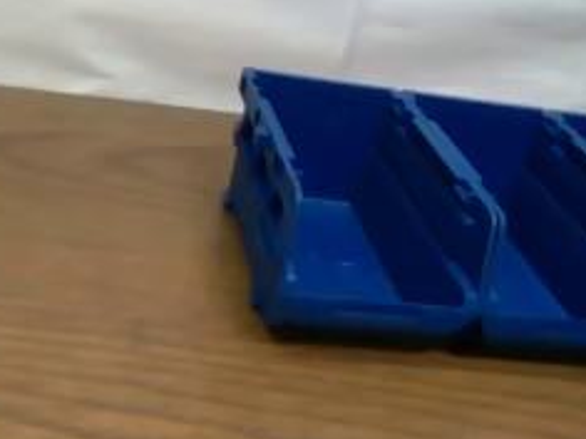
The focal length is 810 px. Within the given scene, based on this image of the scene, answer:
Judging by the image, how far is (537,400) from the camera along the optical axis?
1.355 ft

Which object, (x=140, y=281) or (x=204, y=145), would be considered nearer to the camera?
(x=140, y=281)

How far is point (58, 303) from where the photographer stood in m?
0.378

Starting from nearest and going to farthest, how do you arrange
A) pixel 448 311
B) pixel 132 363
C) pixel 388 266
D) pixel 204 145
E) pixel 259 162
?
pixel 132 363 → pixel 448 311 → pixel 259 162 → pixel 388 266 → pixel 204 145

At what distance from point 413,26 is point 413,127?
0.170 meters

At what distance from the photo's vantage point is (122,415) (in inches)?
12.90

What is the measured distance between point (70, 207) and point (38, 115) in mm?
121

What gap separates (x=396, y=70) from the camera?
2.076 ft

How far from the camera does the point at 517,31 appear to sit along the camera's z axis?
0.638m

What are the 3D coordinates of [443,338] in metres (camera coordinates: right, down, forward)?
(0.072, 0.059, 0.416)

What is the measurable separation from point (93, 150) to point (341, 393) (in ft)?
0.797

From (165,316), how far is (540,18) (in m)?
0.395

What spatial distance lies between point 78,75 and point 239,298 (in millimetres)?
256

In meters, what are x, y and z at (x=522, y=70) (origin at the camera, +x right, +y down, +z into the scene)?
(0.171, -0.113, 0.656)

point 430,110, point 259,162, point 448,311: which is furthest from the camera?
point 430,110

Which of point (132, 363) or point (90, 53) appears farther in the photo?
point (90, 53)

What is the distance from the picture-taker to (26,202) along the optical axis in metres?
0.446

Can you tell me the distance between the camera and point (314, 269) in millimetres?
460

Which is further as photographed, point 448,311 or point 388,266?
point 388,266

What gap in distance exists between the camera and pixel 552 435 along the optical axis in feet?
1.290

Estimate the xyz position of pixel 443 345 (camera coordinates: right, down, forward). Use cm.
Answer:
(7.5, 6.5, 43.2)

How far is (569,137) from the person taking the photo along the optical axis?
1.657ft

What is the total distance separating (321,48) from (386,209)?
176 millimetres
